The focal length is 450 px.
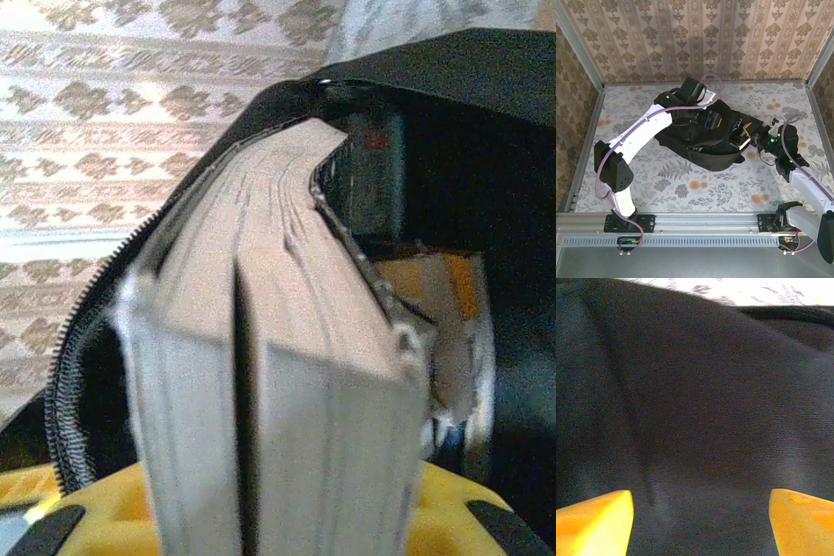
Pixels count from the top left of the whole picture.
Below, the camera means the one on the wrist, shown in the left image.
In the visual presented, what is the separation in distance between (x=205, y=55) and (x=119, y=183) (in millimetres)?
300

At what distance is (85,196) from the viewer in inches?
30.77

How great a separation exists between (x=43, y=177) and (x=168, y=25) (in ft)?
1.147

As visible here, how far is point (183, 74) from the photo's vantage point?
0.580 m

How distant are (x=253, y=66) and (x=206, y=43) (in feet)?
0.231

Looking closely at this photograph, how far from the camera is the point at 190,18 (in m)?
0.508

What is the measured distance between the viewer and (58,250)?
0.875 meters

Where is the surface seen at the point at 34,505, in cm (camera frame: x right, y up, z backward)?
(-8.4, -7.8, -15.2)

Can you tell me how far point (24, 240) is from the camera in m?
0.856

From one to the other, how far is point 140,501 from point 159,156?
71.2 centimetres

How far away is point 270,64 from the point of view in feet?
1.928

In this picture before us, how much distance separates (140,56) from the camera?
21.41 inches

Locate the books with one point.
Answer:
[276, 384]

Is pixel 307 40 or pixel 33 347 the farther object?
pixel 33 347

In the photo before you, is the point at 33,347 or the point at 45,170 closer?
the point at 45,170

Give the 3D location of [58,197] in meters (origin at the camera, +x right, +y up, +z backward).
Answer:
(-0.381, 0.140, -0.772)

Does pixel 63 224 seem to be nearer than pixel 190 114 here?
No

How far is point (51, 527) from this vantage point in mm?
57
